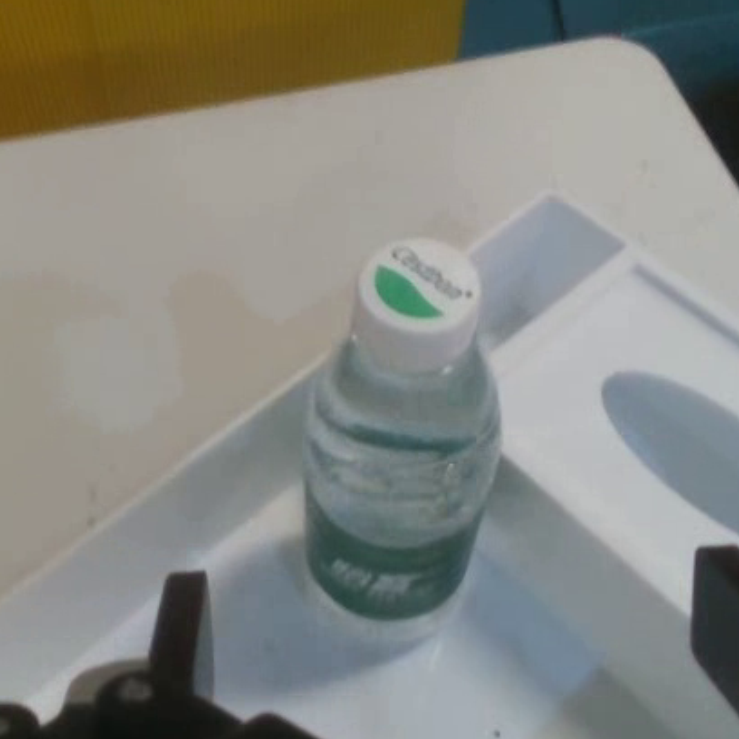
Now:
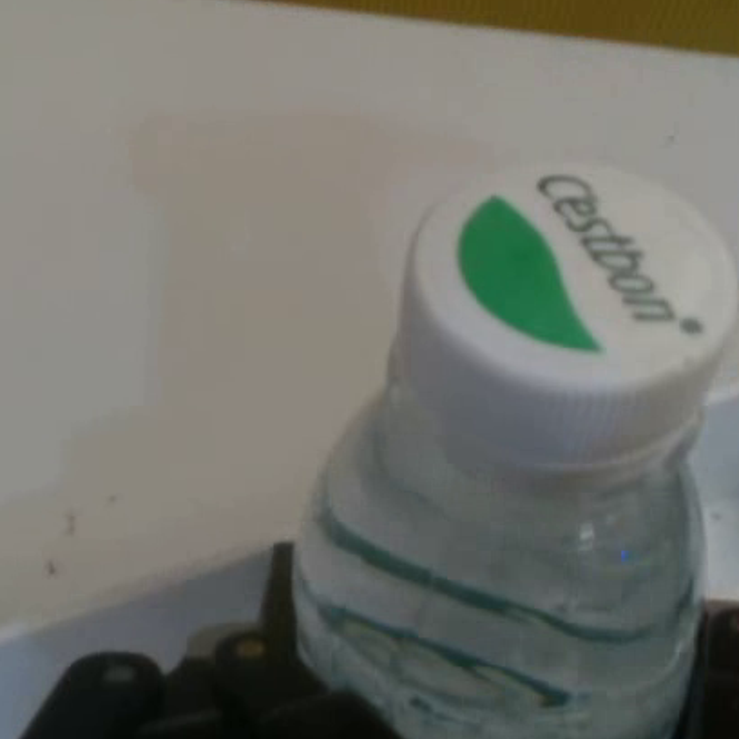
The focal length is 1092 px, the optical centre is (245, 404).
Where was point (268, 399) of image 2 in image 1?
[181, 379]
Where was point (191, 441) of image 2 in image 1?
[142, 421]
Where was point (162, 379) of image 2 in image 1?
[106, 390]
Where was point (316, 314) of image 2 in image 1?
[190, 316]
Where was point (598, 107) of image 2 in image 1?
[319, 129]
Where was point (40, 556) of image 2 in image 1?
[75, 523]
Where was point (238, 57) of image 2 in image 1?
[69, 165]
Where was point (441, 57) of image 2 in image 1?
[206, 125]
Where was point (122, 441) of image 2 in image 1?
[97, 436]
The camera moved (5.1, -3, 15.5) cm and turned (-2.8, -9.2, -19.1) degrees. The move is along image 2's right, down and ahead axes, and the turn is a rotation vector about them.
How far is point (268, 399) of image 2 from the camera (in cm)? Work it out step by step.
In image 1: (181, 379)
Lens distortion: small
Corrected for the turn = (181, 379) rotated by (2.8, 9.2, 19.1) degrees = (374, 336)
Disparity in x = 374 - 268 = 106 px
Pixels from centre = 374 - 245 = 129 px
Depth = (focal length · move right - pixels from centre · move ahead) / disparity = (1092 · 5.1 - 129 · 15.5) / 106 = (5569.2 - 1999.5) / 106 = 3569.7 / 106 = 33.7 cm
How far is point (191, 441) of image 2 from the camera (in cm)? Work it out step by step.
In image 1: (142, 421)
Lens distortion: small
Corrected for the turn = (142, 421) rotated by (2.8, 9.2, 19.1) degrees = (323, 363)
Disparity in x = 323 - 191 = 132 px
Pixels from centre = 323 - 245 = 78 px
Depth = (focal length · move right - pixels from centre · move ahead) / disparity = (1092 · 5.1 - 78 · 15.5) / 132 = (5569.2 - 1209) / 132 = 4360.2 / 132 = 33.0 cm
